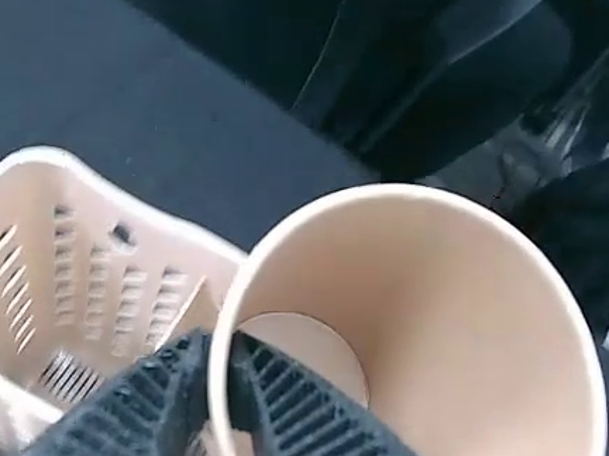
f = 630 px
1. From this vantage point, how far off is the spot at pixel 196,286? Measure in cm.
23.2 cm
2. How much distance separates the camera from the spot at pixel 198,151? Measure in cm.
41.1 cm
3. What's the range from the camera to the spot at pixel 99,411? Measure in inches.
3.9 in
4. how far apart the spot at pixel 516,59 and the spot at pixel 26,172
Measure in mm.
801 mm
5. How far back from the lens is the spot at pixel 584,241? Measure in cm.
133.7 cm
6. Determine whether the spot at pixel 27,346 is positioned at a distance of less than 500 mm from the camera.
Yes
